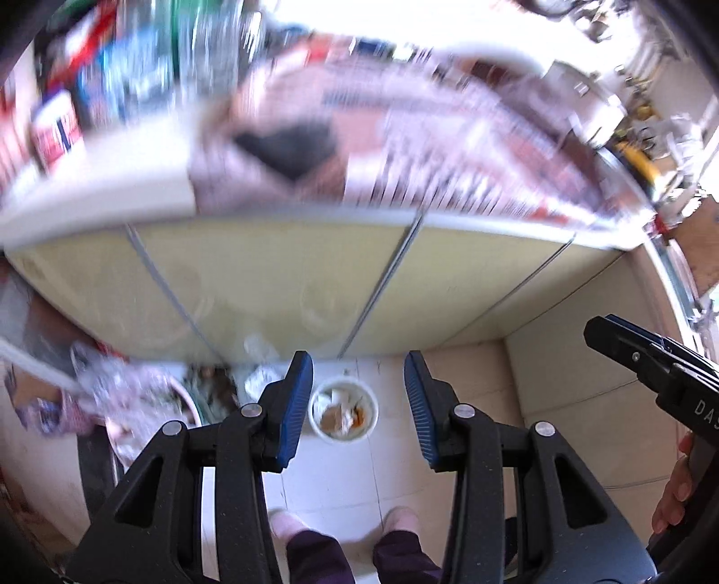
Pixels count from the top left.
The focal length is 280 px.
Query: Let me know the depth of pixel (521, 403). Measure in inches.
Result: 35.5 inches
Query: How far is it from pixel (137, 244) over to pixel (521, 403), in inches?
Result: 48.4 inches
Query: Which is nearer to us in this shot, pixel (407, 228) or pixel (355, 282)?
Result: pixel (407, 228)
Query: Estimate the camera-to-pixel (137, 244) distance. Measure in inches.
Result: 9.6 inches
